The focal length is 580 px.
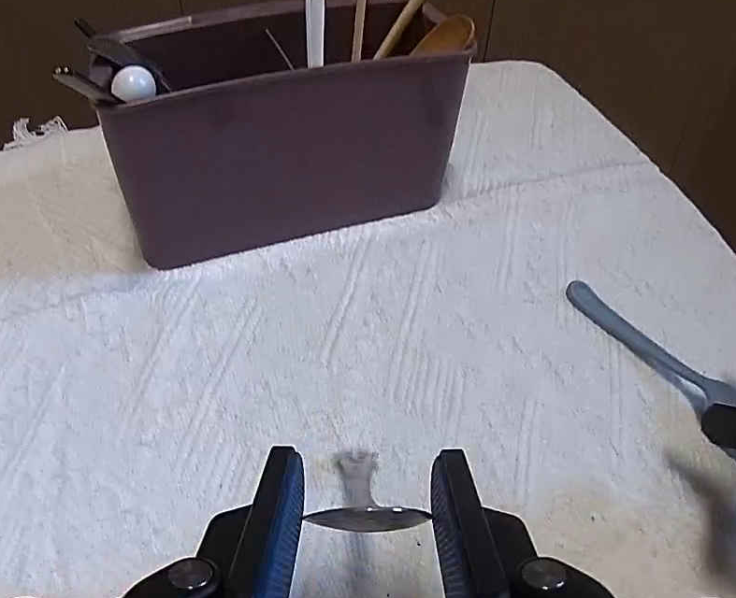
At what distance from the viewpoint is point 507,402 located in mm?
259

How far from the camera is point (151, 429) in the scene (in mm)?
237

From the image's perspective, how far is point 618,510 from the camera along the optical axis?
0.224 metres

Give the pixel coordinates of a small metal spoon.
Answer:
[364, 509]

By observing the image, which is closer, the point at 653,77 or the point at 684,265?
the point at 684,265

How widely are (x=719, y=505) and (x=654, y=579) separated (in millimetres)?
55

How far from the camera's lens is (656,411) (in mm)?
259

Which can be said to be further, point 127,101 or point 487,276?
point 487,276

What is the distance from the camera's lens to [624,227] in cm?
34.6

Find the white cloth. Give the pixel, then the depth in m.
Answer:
(74, 392), 0.244 m

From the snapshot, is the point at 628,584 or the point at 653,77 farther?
the point at 653,77

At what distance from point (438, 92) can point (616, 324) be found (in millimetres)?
153

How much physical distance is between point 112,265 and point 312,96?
14.5cm

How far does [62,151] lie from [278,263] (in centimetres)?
20.0

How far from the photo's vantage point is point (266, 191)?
0.932ft

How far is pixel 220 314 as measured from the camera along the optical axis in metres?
0.281

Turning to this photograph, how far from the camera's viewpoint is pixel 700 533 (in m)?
0.216

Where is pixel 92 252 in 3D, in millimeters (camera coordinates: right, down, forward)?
(-157, -27, 302)

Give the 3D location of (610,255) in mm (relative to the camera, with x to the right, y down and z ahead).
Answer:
(147, -27, 328)
